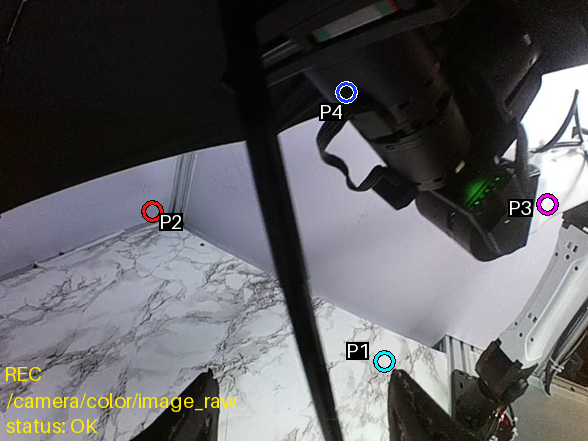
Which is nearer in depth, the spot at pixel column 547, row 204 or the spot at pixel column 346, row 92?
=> spot at pixel column 346, row 92
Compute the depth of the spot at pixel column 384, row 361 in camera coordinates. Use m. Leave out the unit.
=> 0.484
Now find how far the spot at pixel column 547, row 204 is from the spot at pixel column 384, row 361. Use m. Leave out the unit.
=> 0.396
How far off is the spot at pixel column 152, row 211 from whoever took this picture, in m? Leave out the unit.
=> 0.699
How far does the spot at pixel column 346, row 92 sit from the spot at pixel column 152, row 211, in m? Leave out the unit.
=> 0.696
